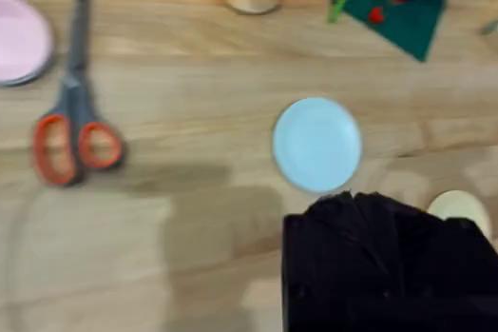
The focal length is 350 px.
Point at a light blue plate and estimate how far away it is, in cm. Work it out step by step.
Position in the image: (317, 144)
Opposite edges: (317, 98), (317, 192)
Apparent span = 192 - 98 = 94 px
Physical span ≈ 11.6 cm
Depth = focal length * physical span / apparent span = 350 * 11.6 / 94 = 43.2 cm
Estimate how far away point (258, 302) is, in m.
0.385
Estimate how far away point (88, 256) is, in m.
0.335
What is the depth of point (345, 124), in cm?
43.7
